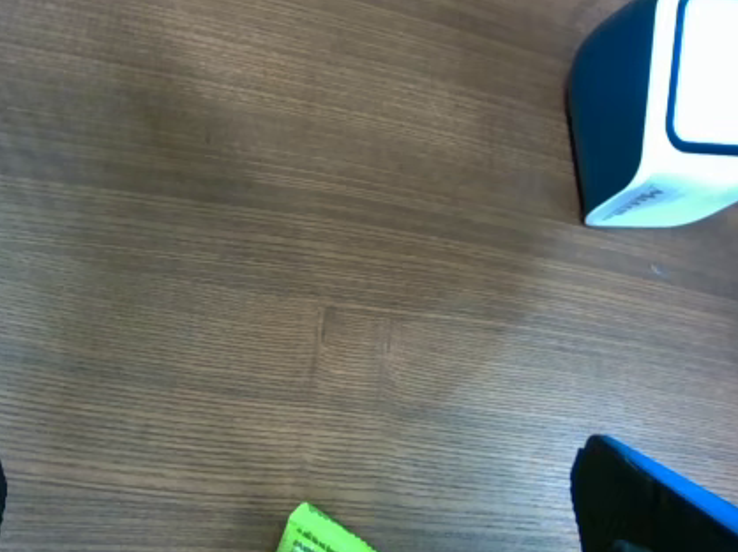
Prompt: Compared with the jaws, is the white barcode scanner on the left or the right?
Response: Right.

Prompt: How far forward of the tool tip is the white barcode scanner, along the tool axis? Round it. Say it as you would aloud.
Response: Twenty-three centimetres.

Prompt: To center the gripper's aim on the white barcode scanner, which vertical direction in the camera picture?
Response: Up.

